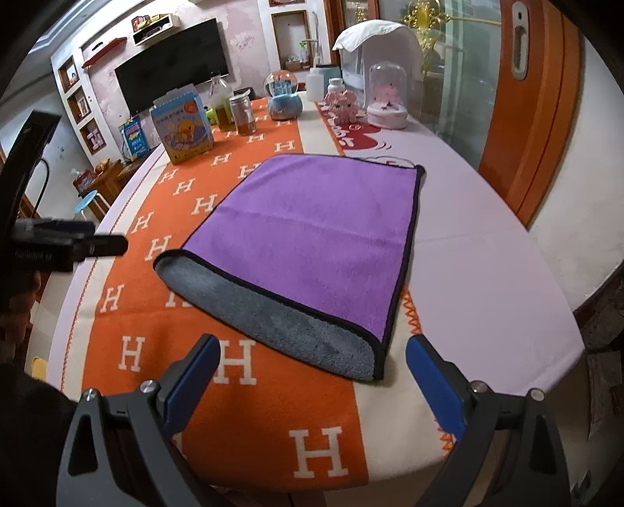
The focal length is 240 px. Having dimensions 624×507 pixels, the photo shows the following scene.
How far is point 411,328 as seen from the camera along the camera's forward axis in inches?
8.27

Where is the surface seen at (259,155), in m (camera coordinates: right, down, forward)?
(-0.111, -0.239, 0.457)

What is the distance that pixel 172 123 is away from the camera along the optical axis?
0.431 metres

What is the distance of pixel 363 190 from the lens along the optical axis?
1.098ft

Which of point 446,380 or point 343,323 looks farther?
point 343,323

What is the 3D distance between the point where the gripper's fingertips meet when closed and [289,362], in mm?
93

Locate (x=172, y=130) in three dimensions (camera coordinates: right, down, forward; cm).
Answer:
(-34.8, -34.5, 44.4)

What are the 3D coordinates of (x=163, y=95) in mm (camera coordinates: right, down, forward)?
(-1414, -1639, 1469)

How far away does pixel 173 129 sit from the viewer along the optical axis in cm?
44.5

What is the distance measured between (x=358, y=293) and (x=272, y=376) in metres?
0.115

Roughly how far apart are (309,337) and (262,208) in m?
0.207

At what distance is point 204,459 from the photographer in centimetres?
14.9

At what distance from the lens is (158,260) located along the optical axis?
26.0 centimetres

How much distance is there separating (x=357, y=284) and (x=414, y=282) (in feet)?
0.212

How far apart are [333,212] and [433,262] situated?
0.143 m

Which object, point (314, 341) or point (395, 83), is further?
point (395, 83)

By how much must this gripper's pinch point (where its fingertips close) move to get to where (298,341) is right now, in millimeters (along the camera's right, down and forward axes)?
(-14, 28, 74)

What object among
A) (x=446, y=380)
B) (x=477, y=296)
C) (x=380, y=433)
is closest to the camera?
(x=446, y=380)

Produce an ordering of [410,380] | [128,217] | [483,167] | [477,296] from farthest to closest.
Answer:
[128,217] → [483,167] → [477,296] → [410,380]

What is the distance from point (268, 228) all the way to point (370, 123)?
16.75 inches

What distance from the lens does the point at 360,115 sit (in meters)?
0.562

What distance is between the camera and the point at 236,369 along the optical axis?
0.672 feet

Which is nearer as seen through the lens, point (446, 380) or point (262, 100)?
point (446, 380)

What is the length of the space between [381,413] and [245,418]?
0.387ft

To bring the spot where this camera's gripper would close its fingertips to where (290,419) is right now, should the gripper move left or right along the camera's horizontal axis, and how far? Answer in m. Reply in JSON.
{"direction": "left", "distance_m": 0.020}

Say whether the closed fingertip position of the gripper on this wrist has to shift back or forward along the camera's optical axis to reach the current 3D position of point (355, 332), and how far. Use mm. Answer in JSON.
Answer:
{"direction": "forward", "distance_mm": 71}

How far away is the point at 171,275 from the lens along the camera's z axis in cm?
25.9
